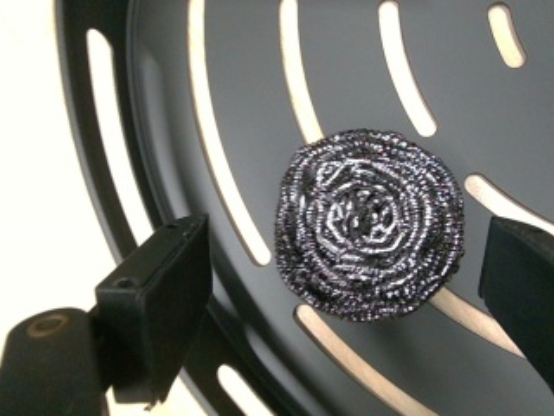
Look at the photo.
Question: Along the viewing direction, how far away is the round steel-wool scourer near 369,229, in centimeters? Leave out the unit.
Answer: 10.8

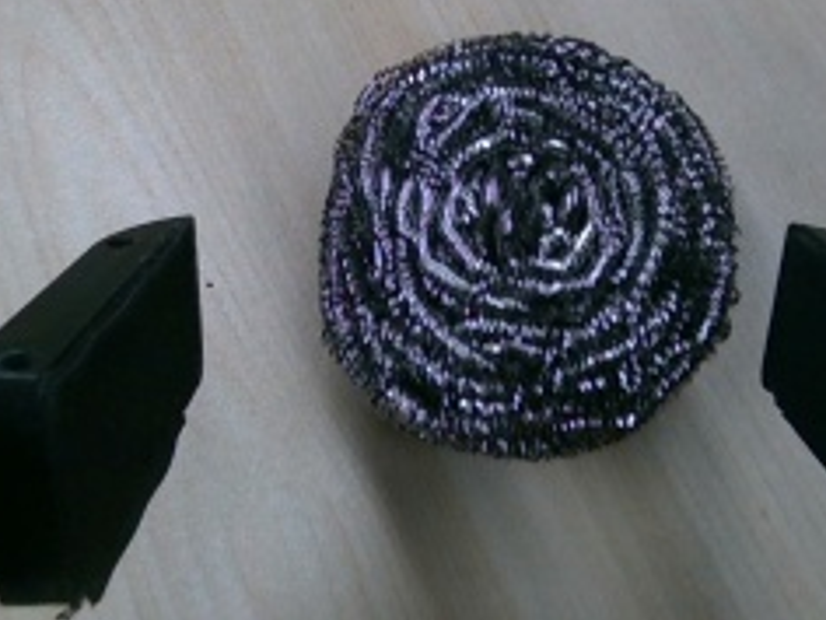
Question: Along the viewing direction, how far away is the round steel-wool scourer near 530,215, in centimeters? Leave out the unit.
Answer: 9.5

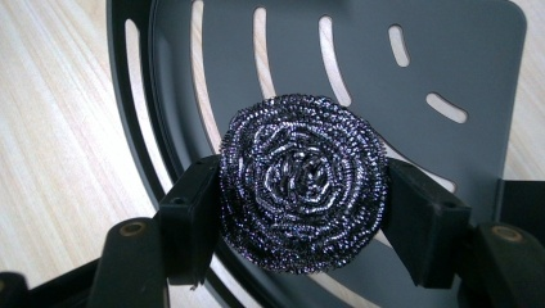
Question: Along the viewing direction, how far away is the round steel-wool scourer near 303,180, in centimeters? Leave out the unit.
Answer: 7.2

